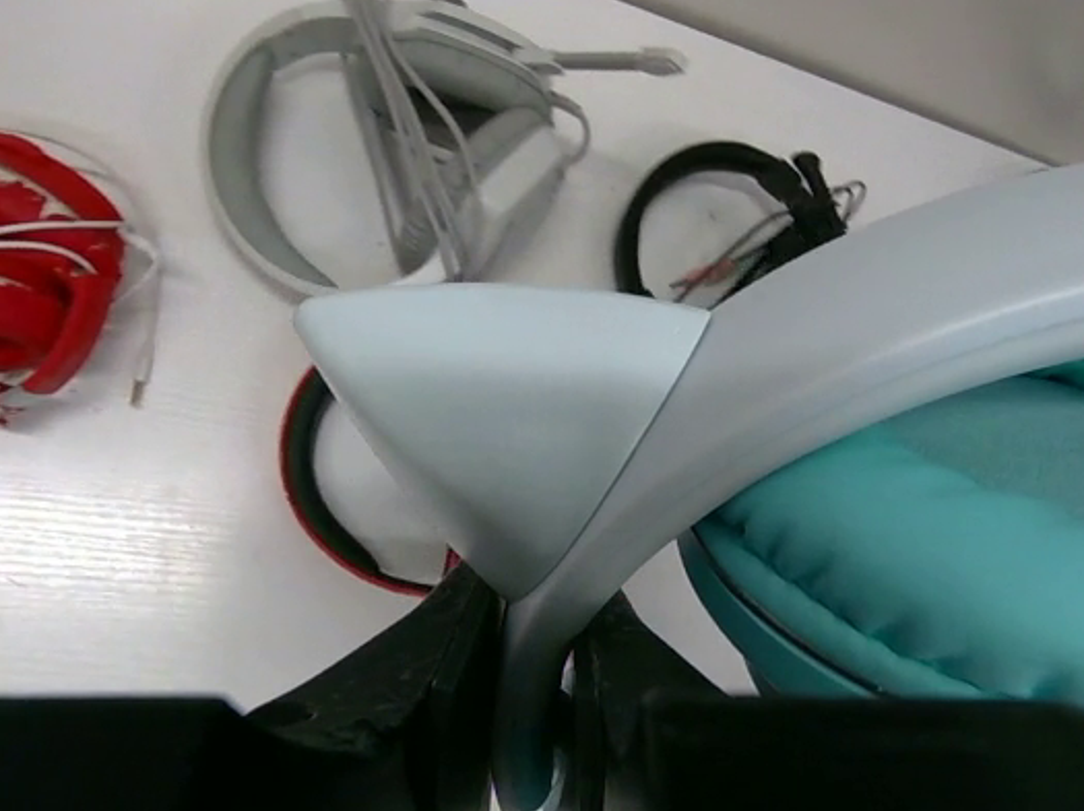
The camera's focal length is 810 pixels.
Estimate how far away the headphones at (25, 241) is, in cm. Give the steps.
Physical span ~ 12.8 cm
Opposite edges: (25, 133), (25, 401)
Span in pixels = 401 - 133 = 268 px
Depth = focal length * physical span / span in pixels = 810 * 12.8 / 268 = 38.7 cm
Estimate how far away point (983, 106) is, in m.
0.675
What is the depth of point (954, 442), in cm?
10.3
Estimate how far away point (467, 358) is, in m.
0.101
